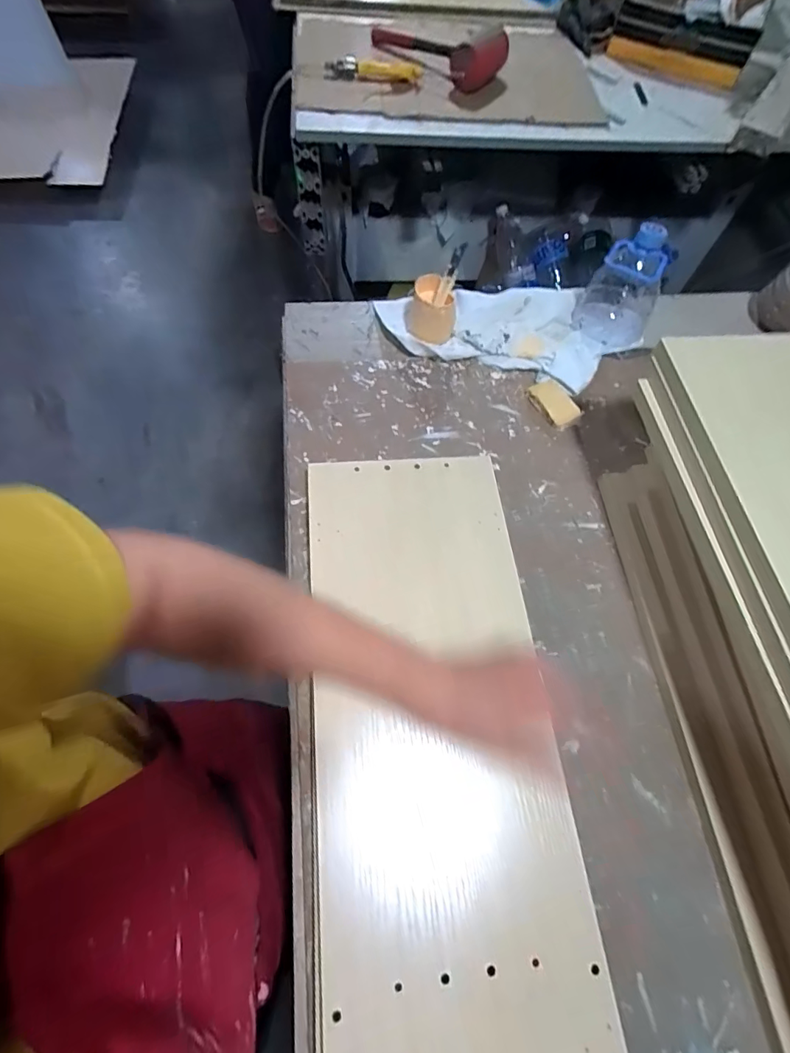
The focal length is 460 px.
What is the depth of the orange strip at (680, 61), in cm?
103.5
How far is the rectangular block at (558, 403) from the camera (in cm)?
56.7
